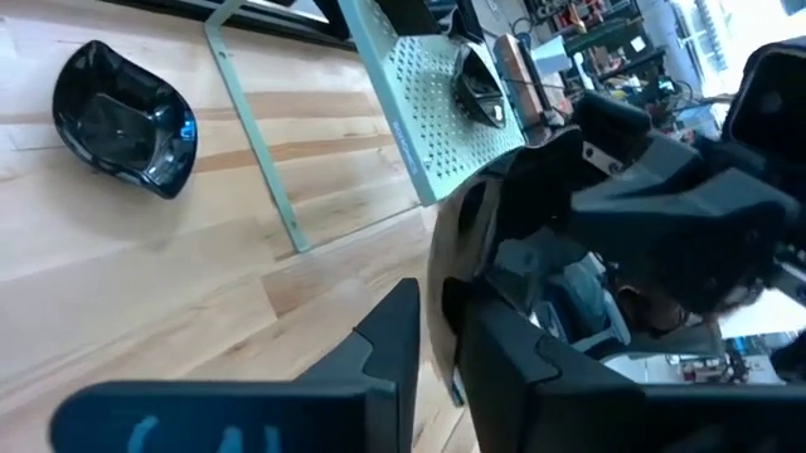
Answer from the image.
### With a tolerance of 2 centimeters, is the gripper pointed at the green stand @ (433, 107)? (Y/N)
N

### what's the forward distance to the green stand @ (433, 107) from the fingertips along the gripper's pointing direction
The green stand @ (433, 107) is 268 millimeters ahead.

